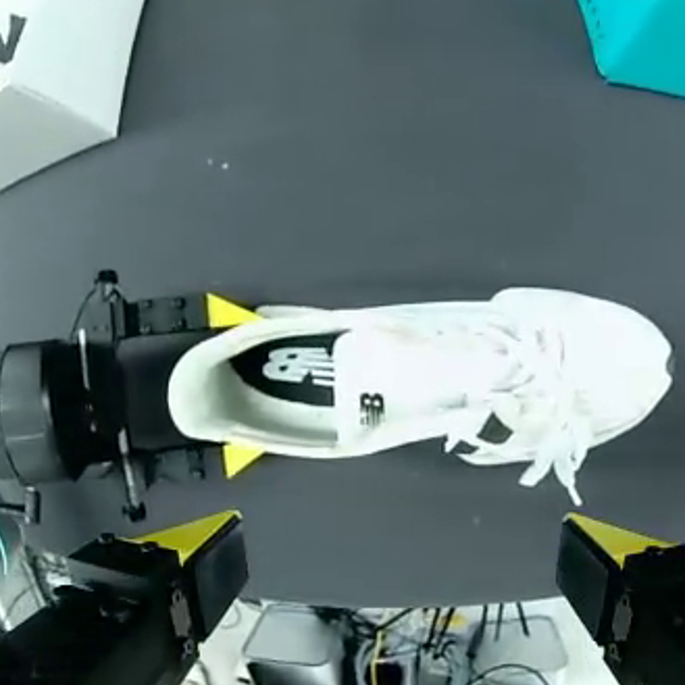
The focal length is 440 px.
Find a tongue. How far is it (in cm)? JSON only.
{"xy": [398, 373], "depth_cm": 19.8}
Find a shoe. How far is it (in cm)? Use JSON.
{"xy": [529, 375], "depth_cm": 21.2}
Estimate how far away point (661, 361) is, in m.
0.233
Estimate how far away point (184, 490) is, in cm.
31.5
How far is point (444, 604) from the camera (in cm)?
31.7
